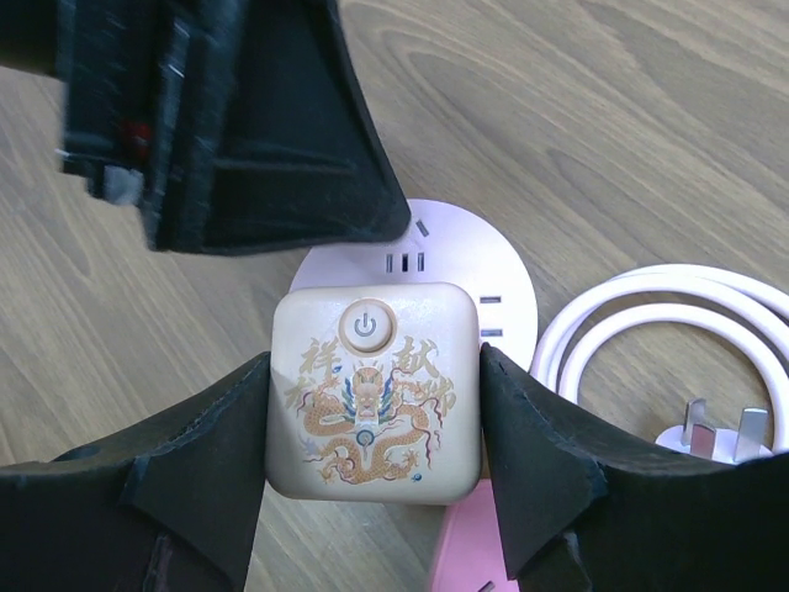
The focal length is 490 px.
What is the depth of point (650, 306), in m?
0.189
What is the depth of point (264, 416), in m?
0.131
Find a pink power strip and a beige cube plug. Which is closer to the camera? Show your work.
Pink power strip: pixel (470, 558), depth ≈ 15.9 cm
Beige cube plug: pixel (374, 397), depth ≈ 12.6 cm
Depths: 12.6 < 15.9
Closer to the camera: beige cube plug
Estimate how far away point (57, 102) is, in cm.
31.0
